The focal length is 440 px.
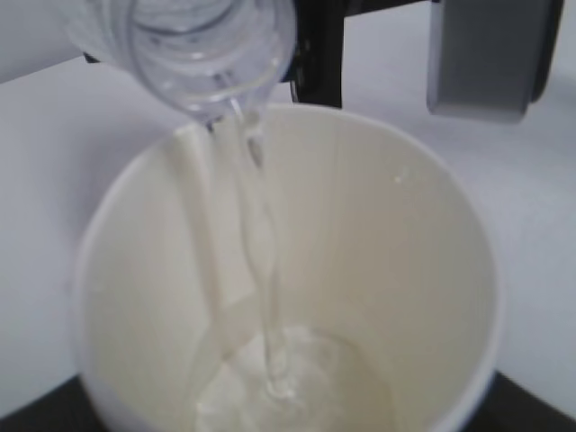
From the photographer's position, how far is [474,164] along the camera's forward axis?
0.29 metres

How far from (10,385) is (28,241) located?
0.284 feet

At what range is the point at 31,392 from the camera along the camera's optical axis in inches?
7.20

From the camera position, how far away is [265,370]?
16.2cm

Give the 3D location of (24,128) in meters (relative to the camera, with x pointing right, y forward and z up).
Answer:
(-0.195, 0.331, 0.054)

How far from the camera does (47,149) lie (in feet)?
1.02

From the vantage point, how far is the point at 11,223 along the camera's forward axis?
0.26 meters

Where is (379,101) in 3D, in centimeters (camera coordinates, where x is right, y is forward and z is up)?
(7.2, 35.2, 8.0)

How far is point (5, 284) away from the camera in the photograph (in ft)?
0.74

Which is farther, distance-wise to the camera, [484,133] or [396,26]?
[396,26]

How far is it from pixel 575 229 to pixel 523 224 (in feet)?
0.09

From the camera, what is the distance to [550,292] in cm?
21.7

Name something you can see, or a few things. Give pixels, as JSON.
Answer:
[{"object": "cup", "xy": [396, 271]}]

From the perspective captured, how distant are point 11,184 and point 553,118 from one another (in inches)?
14.85

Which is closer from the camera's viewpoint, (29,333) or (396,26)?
(29,333)

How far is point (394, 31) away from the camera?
0.45 metres

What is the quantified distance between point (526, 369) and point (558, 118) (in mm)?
218

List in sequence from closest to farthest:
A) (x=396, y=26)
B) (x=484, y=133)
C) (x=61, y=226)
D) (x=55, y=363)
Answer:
(x=55, y=363) → (x=61, y=226) → (x=484, y=133) → (x=396, y=26)
